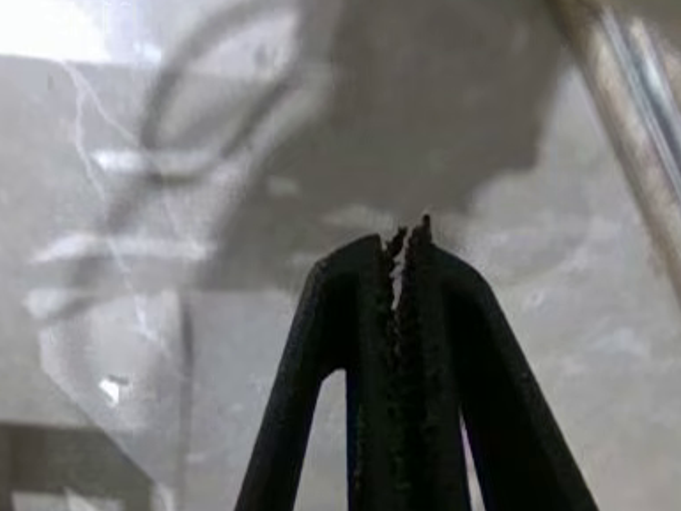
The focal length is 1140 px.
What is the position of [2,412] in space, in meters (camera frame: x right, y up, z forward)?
(-0.181, -0.083, 0.598)

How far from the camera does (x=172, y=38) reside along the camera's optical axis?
1.731ft

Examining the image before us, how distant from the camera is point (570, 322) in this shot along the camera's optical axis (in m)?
0.589

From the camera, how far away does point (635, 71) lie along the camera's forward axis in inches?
19.49

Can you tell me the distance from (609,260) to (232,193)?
0.188m

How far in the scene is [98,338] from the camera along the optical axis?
58.5 cm

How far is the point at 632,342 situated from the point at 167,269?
0.241 metres

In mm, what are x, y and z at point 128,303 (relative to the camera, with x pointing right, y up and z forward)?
(-109, -24, 578)

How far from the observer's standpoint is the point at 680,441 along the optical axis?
627mm

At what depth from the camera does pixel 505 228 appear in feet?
1.849

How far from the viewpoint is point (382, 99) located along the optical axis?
538 millimetres

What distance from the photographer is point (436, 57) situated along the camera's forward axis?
1.737ft

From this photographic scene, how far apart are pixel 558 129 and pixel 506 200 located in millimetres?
41

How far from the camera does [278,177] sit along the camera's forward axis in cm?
55.5

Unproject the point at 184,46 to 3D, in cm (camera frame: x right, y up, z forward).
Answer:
(-7.3, 9.6, 52.9)
